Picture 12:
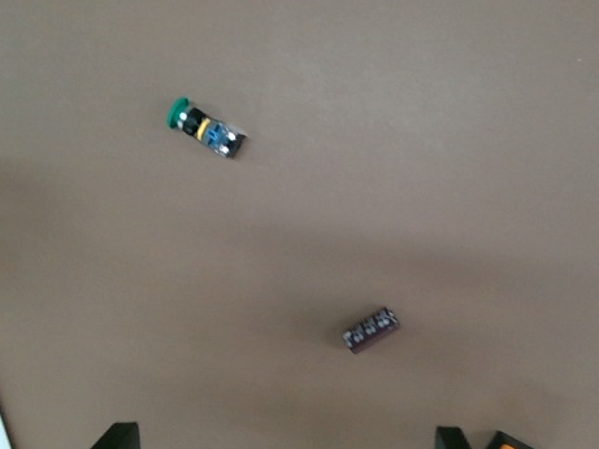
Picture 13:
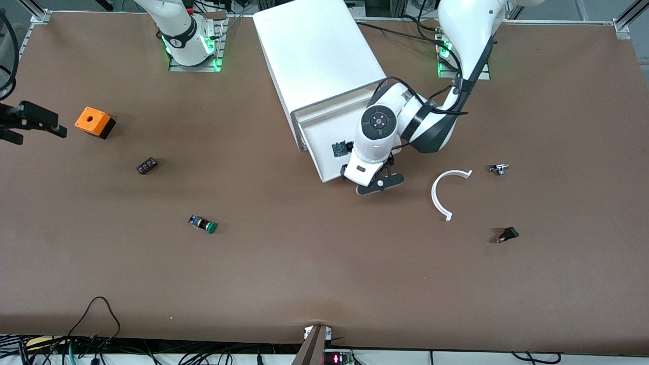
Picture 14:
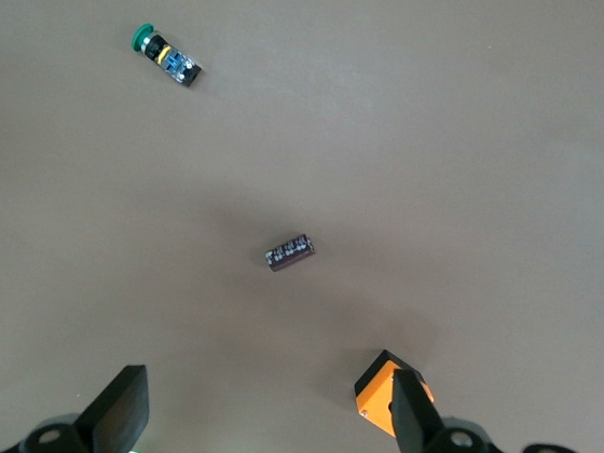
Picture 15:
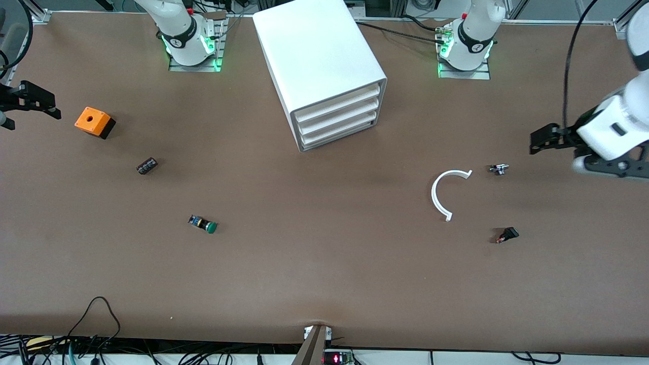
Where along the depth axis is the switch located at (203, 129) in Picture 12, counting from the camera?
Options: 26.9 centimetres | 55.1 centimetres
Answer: 55.1 centimetres
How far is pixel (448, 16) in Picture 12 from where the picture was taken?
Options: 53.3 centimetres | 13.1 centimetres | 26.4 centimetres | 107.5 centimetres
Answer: 53.3 centimetres
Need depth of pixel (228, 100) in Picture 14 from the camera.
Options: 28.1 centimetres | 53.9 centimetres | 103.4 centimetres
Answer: 53.9 centimetres
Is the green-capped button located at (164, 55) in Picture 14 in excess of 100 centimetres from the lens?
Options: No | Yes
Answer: No
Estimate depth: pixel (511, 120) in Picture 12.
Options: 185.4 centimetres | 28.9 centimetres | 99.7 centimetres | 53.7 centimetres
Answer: 53.7 centimetres
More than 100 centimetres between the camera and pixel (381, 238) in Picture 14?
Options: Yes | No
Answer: No
